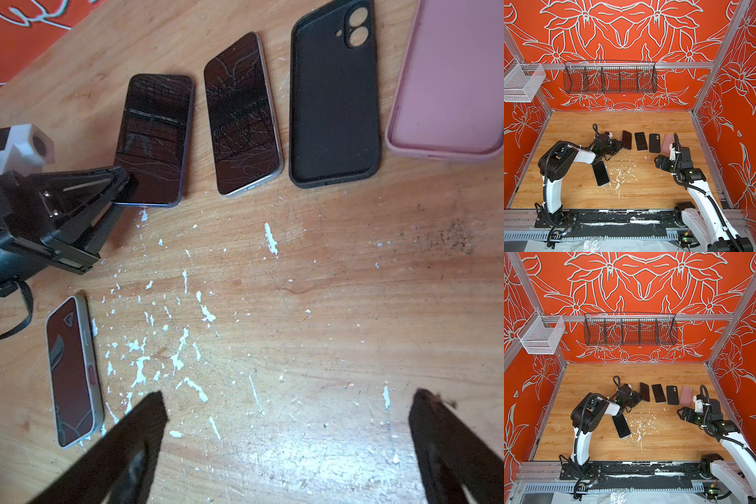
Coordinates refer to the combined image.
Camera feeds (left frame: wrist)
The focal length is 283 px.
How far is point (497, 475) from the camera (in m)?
0.06
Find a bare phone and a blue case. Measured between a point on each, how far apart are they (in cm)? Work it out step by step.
Bare phone: pixel (241, 113), depth ≈ 27.0 cm
Blue case: pixel (156, 139), depth ≈ 30.5 cm
Offset in the image plane ≈ 9.8 cm
Depth offset = 30.5 - 27.0 = 3.5 cm
Straight-line distance = √(offset in the image plane² + depth offset²) = √(9.8² + 3.5²) = 10.4 cm
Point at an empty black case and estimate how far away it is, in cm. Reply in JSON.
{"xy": [333, 108], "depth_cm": 22.9}
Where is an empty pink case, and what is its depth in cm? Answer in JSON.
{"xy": [462, 78], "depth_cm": 19.0}
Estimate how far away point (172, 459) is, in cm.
25.6
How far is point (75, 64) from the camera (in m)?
0.47
